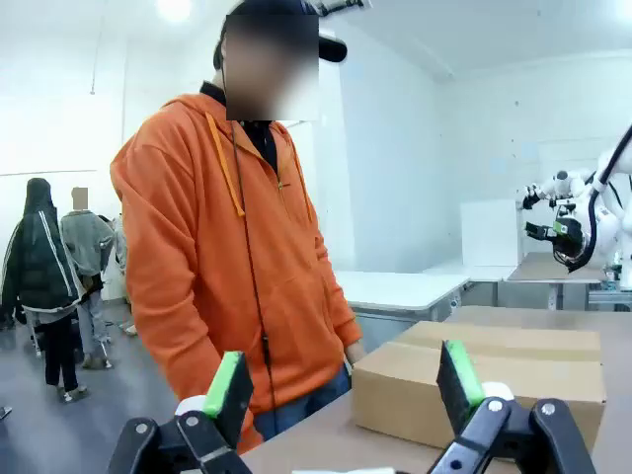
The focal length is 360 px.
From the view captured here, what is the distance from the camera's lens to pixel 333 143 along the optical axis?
2172 mm

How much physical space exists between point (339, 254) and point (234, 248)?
1.743 meters

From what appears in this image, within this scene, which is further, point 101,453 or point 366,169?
point 366,169

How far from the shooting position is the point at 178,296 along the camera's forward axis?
474mm

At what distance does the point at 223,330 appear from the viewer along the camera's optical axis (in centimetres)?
55.7

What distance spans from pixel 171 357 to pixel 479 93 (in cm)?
326.6

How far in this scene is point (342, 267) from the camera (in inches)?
89.48

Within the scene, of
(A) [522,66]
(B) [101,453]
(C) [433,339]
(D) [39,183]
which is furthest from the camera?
(A) [522,66]

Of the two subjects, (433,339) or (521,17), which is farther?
(521,17)

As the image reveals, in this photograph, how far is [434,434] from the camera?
405 mm

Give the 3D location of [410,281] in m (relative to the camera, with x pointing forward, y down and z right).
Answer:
(1.451, 0.164, 0.393)

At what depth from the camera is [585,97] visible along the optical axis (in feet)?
7.294

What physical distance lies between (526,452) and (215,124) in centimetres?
58.4

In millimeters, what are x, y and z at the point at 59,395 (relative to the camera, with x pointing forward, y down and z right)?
(1982, 1124, -1881)

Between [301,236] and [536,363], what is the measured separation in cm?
45.7

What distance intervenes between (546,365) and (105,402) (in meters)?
2.523

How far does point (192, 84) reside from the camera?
3.700m

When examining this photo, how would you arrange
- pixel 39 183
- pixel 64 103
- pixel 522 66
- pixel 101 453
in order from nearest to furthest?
pixel 101 453
pixel 39 183
pixel 522 66
pixel 64 103

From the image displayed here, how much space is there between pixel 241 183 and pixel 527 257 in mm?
2173

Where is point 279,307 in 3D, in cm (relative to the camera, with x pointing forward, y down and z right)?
(60.8, 11.2, -6.2)

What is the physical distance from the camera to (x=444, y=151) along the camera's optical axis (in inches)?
123.69

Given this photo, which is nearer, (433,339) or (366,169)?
(433,339)

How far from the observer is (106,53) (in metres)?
3.232
